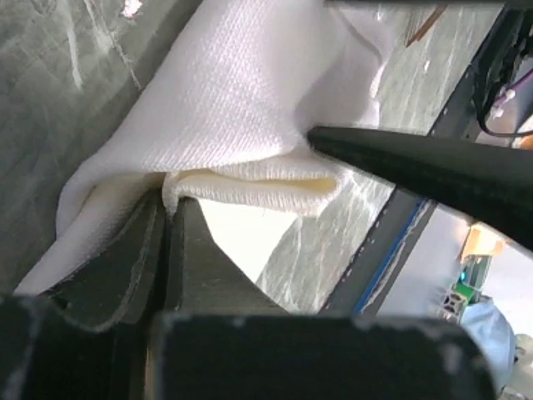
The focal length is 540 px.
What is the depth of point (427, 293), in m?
0.635
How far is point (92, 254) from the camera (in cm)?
12.8
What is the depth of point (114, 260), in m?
0.095
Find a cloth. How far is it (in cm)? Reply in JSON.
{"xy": [268, 63], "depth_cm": 12.7}
